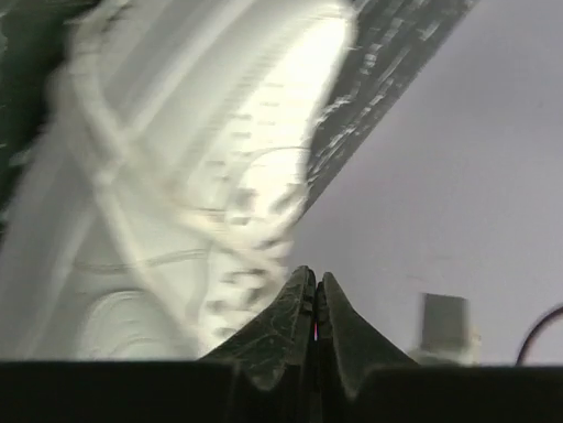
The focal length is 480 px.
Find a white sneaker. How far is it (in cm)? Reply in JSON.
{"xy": [163, 192], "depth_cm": 17.1}
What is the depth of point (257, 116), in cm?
18.0
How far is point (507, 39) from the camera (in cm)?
64.9
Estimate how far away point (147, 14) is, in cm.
15.5
